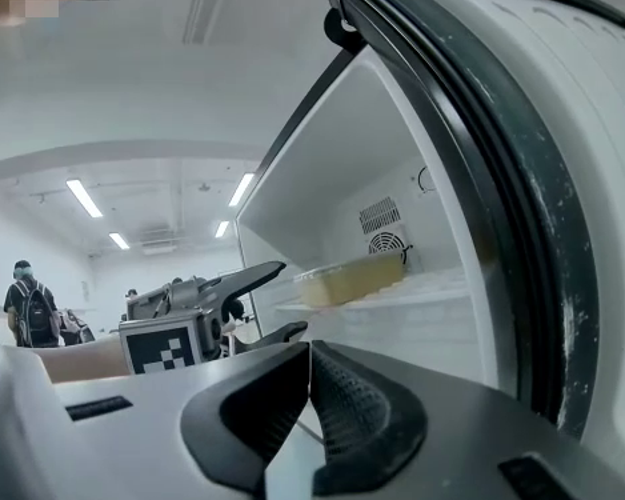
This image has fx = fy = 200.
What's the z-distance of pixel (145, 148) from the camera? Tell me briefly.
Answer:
About 103 cm.
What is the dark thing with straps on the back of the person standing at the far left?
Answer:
A backpack
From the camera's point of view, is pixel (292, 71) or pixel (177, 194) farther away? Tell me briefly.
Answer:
That would be pixel (177, 194).
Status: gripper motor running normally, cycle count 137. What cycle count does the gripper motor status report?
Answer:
The status reports a cycle count of 137.
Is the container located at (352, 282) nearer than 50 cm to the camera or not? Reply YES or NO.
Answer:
YES
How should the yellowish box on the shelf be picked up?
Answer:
Grip its sides gently and keep it level
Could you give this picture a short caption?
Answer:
Grippers reaching toward an open fridge
